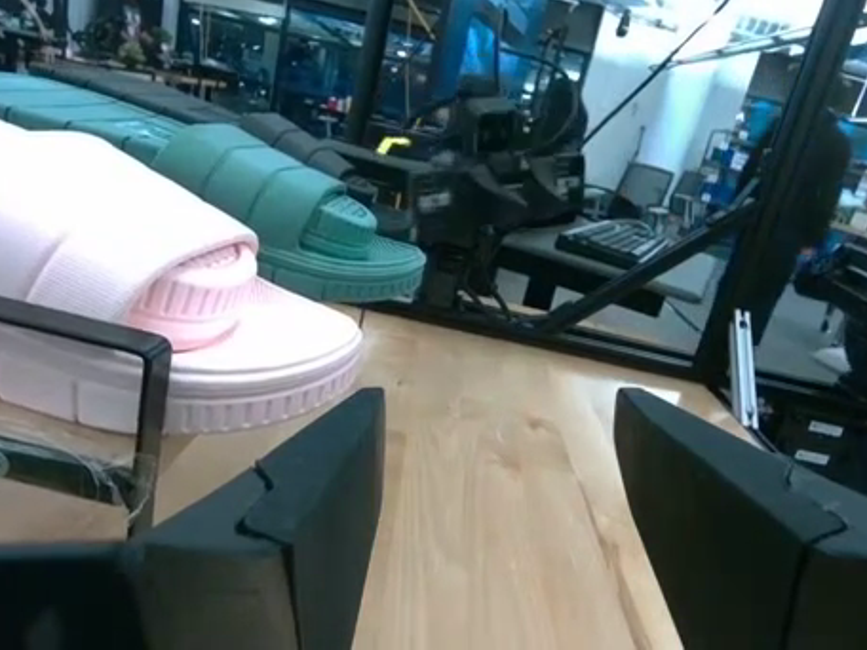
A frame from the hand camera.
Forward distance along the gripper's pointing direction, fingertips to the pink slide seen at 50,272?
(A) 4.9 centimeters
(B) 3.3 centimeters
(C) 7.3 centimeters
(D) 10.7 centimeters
(A) 4.9 centimeters
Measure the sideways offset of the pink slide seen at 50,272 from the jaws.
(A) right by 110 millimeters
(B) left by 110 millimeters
(B) left by 110 millimeters
